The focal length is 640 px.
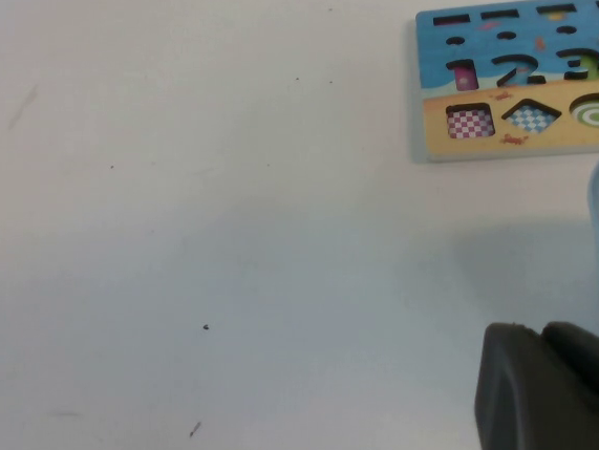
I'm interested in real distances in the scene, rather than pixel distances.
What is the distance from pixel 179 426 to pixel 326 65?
28.6 centimetres

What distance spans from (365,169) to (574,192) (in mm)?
113

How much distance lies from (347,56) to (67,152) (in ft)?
0.687

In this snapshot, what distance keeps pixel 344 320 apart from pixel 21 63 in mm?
381

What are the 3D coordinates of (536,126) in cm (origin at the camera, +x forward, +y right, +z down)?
(37.1, 13.6, -5.7)

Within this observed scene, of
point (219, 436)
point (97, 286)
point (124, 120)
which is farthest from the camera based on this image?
point (124, 120)

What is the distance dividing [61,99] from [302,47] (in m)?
0.186

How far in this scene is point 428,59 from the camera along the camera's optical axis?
0.437 meters

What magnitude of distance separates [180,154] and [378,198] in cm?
13.8

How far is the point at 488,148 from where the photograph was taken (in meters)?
0.364

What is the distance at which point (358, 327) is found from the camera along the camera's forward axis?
0.978ft

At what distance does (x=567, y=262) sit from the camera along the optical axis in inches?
12.01

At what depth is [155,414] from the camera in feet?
0.928

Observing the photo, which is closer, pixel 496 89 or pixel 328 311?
pixel 328 311

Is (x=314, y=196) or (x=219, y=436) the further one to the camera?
(x=314, y=196)

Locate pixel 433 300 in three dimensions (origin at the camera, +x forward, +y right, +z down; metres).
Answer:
(0.302, 0.063, 0.036)

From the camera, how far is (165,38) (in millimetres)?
528

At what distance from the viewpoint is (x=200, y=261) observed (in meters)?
0.345

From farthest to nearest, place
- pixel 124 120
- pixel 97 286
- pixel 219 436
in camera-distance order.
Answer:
pixel 124 120 > pixel 97 286 > pixel 219 436

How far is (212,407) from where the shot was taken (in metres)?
0.281

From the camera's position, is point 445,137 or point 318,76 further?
point 318,76

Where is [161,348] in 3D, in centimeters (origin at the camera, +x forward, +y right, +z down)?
(30.8, -6.7, 6.0)

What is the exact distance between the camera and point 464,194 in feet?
1.144
